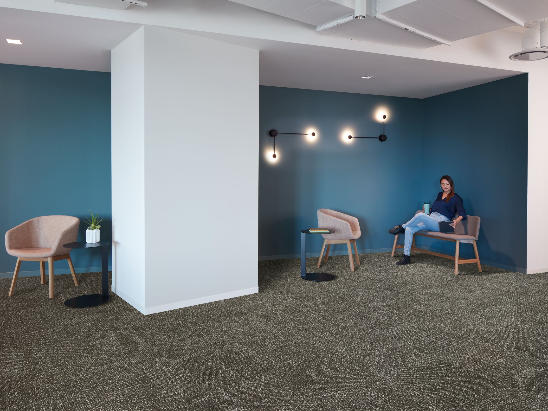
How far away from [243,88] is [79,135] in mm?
2482

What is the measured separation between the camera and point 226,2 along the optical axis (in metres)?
4.04

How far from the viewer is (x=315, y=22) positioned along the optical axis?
412 centimetres

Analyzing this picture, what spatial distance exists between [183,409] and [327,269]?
3.76 m

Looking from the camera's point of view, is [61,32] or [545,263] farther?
[545,263]

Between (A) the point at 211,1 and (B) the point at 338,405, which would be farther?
(A) the point at 211,1

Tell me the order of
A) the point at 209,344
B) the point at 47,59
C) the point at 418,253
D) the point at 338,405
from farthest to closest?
the point at 418,253 > the point at 47,59 > the point at 209,344 > the point at 338,405

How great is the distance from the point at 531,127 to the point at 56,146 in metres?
6.21

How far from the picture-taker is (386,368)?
2818 millimetres

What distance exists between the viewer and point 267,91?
6.45 m

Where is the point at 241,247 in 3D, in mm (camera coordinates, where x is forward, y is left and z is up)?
(4544, 345, -451)

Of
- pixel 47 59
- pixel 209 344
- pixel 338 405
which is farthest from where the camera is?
pixel 47 59

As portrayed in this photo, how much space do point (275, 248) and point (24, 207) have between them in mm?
3446

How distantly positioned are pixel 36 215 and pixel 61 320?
2.14m

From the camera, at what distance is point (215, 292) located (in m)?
4.38

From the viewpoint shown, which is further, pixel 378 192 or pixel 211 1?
pixel 378 192

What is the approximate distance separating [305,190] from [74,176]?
11.0 ft

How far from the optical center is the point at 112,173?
4.62 metres

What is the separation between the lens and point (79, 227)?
211 inches

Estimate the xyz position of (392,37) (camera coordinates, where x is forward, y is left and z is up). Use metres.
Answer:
(4.49, -1.26, 1.79)

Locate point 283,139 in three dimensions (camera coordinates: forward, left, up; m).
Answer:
(6.60, -0.16, 1.03)

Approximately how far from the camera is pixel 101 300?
4279 millimetres

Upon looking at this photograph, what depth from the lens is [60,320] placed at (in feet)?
12.4
